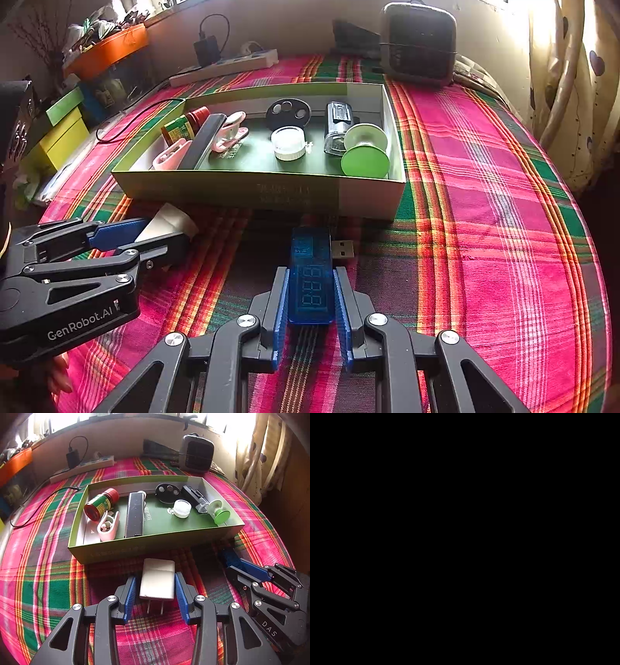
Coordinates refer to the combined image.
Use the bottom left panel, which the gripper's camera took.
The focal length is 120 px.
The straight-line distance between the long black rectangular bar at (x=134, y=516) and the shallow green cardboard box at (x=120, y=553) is five centimetres.
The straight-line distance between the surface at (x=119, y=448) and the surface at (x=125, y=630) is fifty-six centimetres.
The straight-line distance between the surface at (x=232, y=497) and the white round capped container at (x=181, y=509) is twenty-two centimetres.
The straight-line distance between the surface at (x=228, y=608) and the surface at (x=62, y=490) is forty centimetres.
